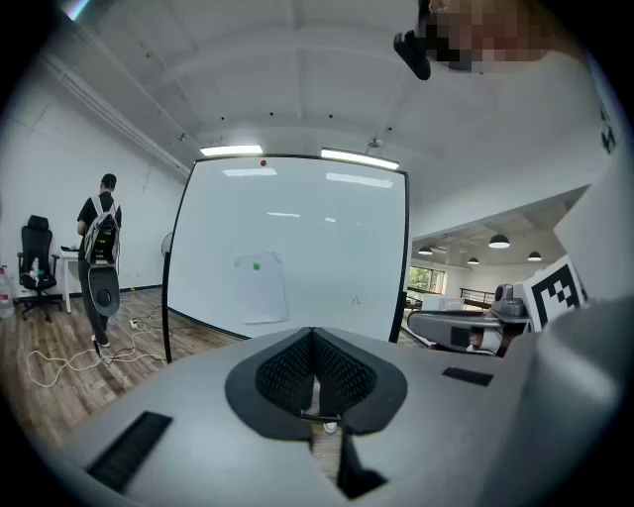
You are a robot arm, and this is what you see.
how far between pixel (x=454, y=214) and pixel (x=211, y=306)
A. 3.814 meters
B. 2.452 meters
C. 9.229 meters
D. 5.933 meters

A

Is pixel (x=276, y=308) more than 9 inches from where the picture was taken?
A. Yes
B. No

A

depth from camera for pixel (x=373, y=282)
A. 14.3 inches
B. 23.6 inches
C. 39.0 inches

B

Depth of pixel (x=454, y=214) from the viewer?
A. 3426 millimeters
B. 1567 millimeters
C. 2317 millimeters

C

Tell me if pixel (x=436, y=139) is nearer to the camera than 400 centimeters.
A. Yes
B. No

A

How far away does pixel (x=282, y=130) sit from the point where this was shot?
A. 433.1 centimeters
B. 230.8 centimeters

B

